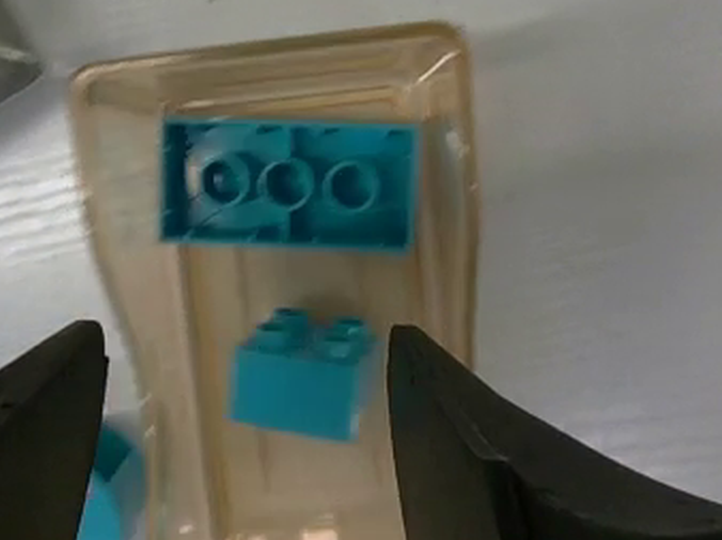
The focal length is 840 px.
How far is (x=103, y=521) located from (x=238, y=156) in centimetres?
9.9

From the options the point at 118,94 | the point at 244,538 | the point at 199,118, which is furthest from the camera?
the point at 244,538

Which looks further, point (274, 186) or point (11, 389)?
point (274, 186)

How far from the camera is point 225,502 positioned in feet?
0.796

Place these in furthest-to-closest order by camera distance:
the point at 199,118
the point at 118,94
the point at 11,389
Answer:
the point at 199,118 → the point at 118,94 → the point at 11,389

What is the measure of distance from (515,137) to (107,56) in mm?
114

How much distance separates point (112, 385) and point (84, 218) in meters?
0.049

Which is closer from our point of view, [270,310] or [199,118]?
[199,118]

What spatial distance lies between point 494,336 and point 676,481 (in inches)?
2.58

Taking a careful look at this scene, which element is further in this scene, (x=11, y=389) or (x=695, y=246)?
(x=695, y=246)

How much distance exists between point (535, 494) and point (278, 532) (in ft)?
0.590

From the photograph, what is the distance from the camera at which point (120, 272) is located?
0.764ft

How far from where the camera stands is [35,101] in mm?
225

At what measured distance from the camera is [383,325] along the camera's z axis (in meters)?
0.236

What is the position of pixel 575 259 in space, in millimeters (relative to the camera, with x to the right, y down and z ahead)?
(58, -3, 236)

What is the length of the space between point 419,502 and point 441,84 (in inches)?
5.33

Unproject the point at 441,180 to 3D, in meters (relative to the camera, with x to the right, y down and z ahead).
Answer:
(0.021, -0.025, 0.231)

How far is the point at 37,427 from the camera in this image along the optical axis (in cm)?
10.6

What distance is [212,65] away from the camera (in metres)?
0.167

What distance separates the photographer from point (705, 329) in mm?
239

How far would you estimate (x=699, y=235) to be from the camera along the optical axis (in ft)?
0.773

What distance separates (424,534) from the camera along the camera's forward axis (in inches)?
4.59

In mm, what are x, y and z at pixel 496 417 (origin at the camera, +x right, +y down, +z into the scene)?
(16, 17, 101)
